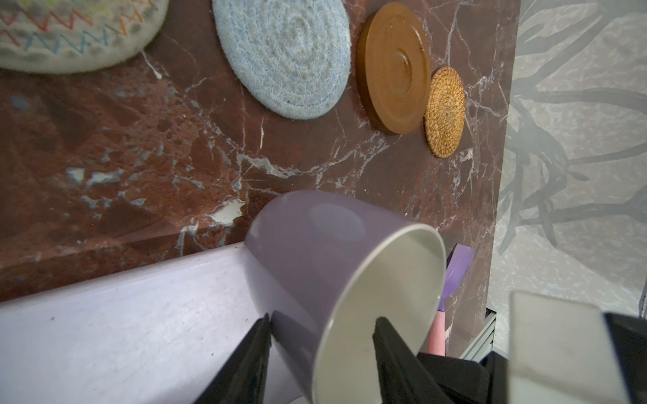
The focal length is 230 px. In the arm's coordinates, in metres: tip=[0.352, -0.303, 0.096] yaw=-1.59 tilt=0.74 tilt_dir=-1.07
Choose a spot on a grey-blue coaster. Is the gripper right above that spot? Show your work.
Grey-blue coaster: pixel (286, 41)
Where the gripper would land: (246, 267)
Offset right in the image: about 0.029 m
Offset up in the image: about 0.143 m
Image right, in the arm's axes = (cos(yaw), sin(yaw)) = (cos(-1.59), sin(-1.59)) = (-0.019, -1.000)
Image up, in the arm's axes = (-sin(yaw), cos(yaw)) = (1.000, -0.019)
Move = offset right * image right + offset up * image up = 0.029 * (-0.019, -1.000) + 0.143 * (1.000, -0.019) = (0.142, -0.032) m
Goal = tip + move = (0.352, -0.303) + (0.142, -0.032) = (0.494, -0.335) m
Distance to move = sqrt(0.142^2 + (-0.032)^2) = 0.146 m
Lined up (within 0.02 m)? 0.146 >= 0.02, so no
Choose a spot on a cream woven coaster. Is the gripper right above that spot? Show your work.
Cream woven coaster: pixel (445, 105)
Where the gripper would land: (246, 267)
Offset right in the image: about 0.263 m
Offset up in the image: about 0.140 m
Image right, in the arm's axes = (cos(yaw), sin(yaw)) = (cos(-1.59), sin(-1.59)) = (-0.019, -1.000)
Image up, in the arm's axes = (-sin(yaw), cos(yaw)) = (1.000, -0.019)
Move = offset right * image right + offset up * image up = 0.263 * (-0.019, -1.000) + 0.140 * (1.000, -0.019) = (0.135, -0.266) m
Goal = tip + move = (0.352, -0.303) + (0.135, -0.266) = (0.487, -0.569) m
Distance to move = sqrt(0.135^2 + (-0.266)^2) = 0.298 m
Lined up (within 0.02 m)? 0.298 >= 0.02, so no
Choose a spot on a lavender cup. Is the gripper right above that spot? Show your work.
Lavender cup: pixel (353, 263)
Where the gripper would land: (246, 267)
Offset right in the image: about 0.000 m
Offset up in the image: about 0.032 m
Image right, in the arm's axes = (cos(yaw), sin(yaw)) = (cos(-1.59), sin(-1.59)) = (-0.019, -1.000)
Image up, in the arm's axes = (-sin(yaw), cos(yaw)) = (1.000, -0.019)
Move = offset right * image right + offset up * image up = 0.000 * (-0.019, -1.000) + 0.032 * (1.000, -0.019) = (0.032, -0.001) m
Goal = tip + move = (0.352, -0.303) + (0.032, -0.001) = (0.384, -0.304) m
Distance to move = sqrt(0.032^2 + (-0.001)^2) = 0.032 m
Lined up (within 0.02 m)? 0.032 >= 0.02, so no
